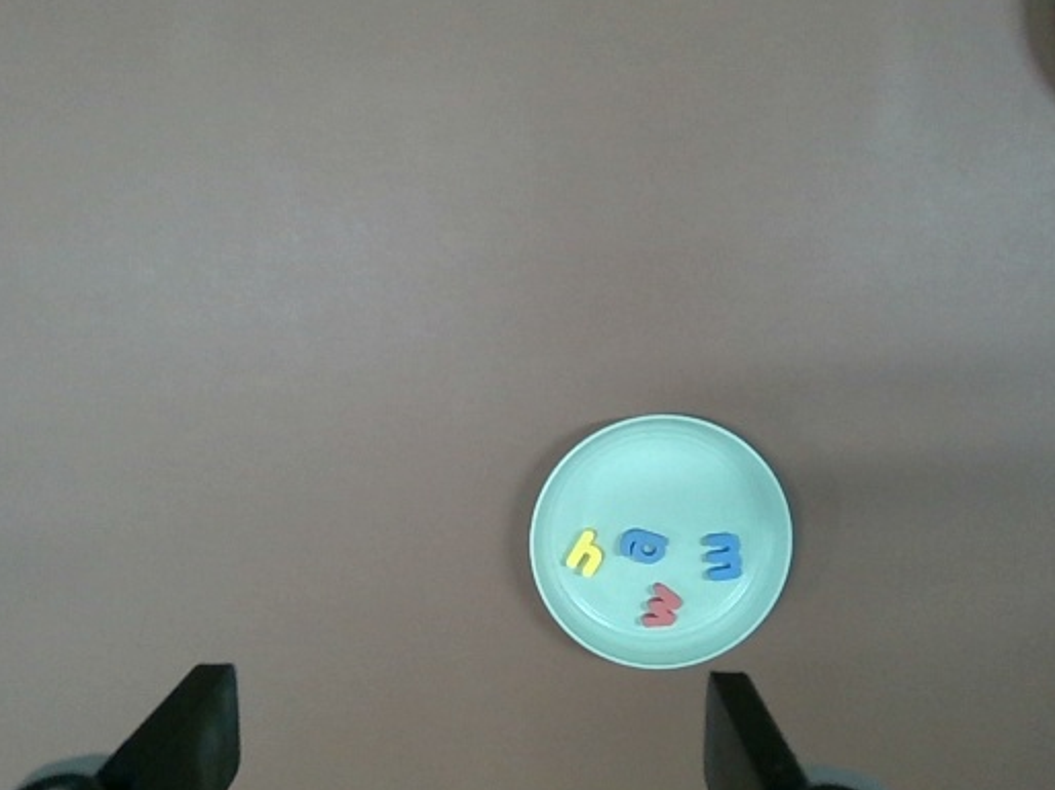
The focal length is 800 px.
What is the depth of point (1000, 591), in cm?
63.1
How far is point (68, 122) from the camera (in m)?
0.601
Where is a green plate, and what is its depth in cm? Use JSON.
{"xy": [684, 509], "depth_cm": 62.2}
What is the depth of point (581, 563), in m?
0.623
